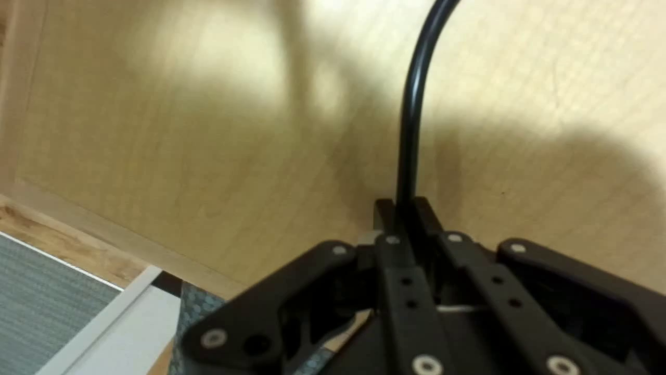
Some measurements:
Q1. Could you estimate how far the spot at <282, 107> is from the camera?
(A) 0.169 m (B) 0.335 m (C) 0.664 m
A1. A

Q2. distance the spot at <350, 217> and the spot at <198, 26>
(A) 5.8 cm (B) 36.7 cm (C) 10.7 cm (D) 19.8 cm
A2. C

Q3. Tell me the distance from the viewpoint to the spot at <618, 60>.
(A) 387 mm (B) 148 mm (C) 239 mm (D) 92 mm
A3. B

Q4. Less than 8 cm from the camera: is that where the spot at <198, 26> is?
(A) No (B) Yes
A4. A

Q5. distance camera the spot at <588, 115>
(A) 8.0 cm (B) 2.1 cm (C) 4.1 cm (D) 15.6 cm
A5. D

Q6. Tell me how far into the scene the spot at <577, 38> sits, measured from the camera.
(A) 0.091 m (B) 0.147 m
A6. B

